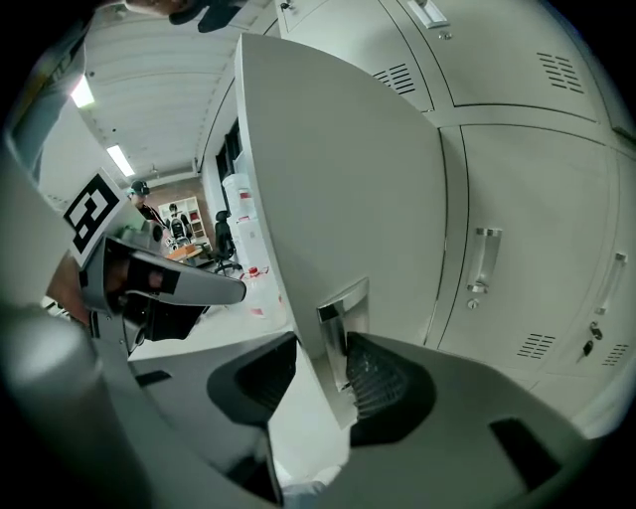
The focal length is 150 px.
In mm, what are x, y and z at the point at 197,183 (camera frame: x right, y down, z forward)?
(-3269, -1925, 3025)

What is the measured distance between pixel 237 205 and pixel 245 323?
3.725ft

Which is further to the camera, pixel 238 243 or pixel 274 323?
pixel 238 243

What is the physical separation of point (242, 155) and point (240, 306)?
7.217ft

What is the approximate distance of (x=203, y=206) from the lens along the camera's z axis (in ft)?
10.553

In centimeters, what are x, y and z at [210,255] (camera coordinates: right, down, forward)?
(-209.6, -1.5, 243.1)

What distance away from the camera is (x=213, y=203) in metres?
2.812

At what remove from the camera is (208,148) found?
2.212 metres

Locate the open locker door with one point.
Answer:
(338, 179)

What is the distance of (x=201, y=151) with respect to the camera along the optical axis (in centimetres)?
235.8

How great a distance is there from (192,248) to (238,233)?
2.220ft

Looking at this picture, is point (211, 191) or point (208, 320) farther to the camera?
point (211, 191)

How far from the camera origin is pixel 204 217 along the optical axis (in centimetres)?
327.1

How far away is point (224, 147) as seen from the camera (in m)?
2.316

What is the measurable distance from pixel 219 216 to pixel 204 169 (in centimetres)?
181.8

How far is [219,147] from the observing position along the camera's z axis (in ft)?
7.563

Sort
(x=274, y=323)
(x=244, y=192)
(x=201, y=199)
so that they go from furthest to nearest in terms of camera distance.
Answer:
(x=201, y=199), (x=244, y=192), (x=274, y=323)

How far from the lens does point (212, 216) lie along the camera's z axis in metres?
3.263
